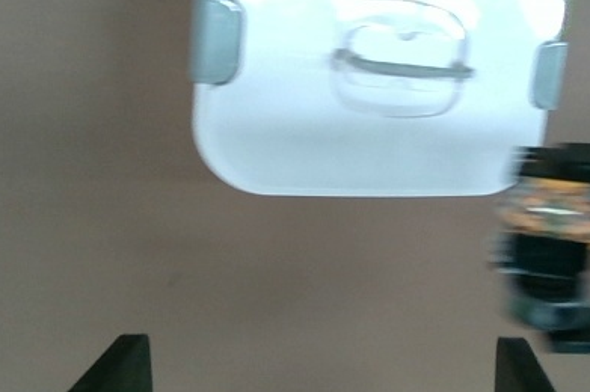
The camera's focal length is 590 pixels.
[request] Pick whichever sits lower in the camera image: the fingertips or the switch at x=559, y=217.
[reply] the fingertips
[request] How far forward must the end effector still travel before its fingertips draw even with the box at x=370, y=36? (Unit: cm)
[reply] 31.7
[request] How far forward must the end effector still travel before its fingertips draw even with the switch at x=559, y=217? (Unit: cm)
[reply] 11.7
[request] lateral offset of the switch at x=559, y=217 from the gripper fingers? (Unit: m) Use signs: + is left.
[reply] -0.105
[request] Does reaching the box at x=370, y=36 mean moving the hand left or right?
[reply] right
